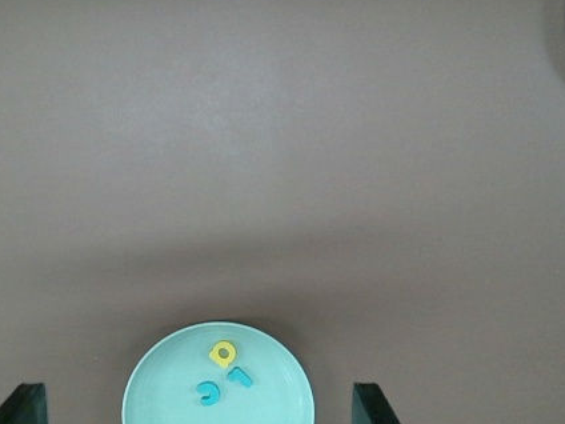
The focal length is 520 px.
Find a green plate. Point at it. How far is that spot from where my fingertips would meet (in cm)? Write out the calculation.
Where the fingertips would meet: pixel (200, 394), depth ~ 16.4 cm
Green plate: pixel (219, 419), depth ~ 55.1 cm
Forward = object depth - fingertip depth = 55.1 - 16.4 = 38.7 cm
Right of the fingertips ~ -0.5 cm
Down from the fingertips ~ 17.3 cm
Straight-line distance = sqrt(forward**2 + right**2 + down**2) = sqrt(38.7**2 + (-0.5)**2 + 17.3**2) = 42.4 cm
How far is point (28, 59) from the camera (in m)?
0.523
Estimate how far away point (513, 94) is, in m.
0.538
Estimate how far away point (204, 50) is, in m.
0.527
